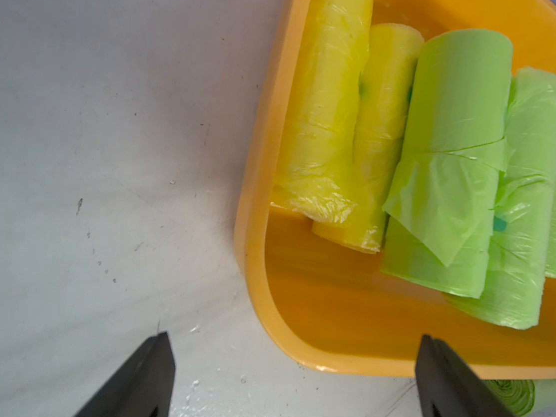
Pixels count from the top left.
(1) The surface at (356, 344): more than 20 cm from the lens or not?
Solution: no
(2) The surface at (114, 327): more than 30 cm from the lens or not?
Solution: no
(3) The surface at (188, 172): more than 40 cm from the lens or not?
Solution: no
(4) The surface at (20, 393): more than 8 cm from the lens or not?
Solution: yes
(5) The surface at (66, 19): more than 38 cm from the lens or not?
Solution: no
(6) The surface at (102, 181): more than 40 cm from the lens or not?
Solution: no
